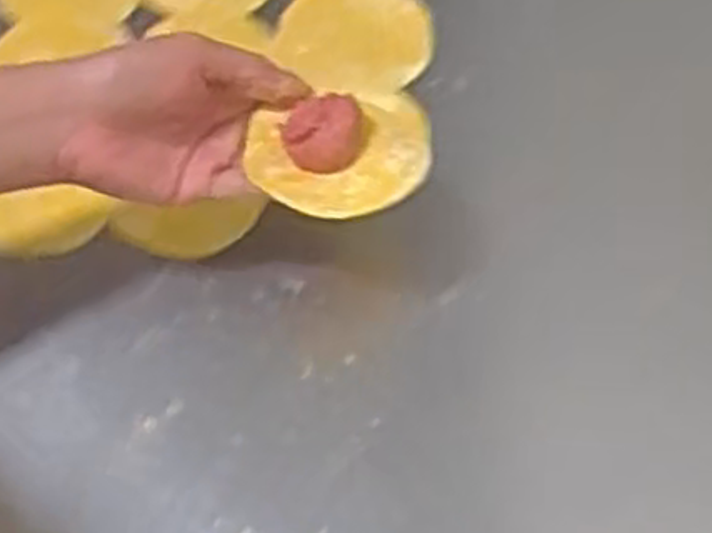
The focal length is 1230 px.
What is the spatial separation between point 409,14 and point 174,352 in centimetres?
24.3

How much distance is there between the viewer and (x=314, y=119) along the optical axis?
1.764 feet

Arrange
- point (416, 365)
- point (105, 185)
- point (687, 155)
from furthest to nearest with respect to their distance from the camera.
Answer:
point (687, 155) > point (416, 365) > point (105, 185)

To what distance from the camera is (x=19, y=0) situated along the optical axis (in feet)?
2.349

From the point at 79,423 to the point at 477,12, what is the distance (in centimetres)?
32.2

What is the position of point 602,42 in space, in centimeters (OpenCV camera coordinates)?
(13.8, -12.6, 69.7)

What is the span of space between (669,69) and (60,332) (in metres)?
0.365

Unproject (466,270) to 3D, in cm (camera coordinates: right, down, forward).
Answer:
(5.5, 0.2, 62.2)

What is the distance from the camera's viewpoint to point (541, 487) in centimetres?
56.1

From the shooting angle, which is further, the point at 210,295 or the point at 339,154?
the point at 210,295

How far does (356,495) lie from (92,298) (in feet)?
0.534

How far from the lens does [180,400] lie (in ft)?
1.889

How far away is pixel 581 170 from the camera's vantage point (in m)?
0.662

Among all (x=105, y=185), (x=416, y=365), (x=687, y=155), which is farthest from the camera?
(x=687, y=155)

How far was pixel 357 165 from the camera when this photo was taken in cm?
53.7

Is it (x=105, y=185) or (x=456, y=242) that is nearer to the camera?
(x=105, y=185)

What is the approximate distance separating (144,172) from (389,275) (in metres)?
0.141

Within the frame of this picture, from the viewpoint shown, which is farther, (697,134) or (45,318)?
(697,134)

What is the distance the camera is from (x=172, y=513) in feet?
1.812

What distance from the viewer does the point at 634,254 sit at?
25.11 inches

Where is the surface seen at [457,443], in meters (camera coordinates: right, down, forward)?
(0.047, 0.082, 0.569)

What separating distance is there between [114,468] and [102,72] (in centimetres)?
18.2

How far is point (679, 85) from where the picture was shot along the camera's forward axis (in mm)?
690
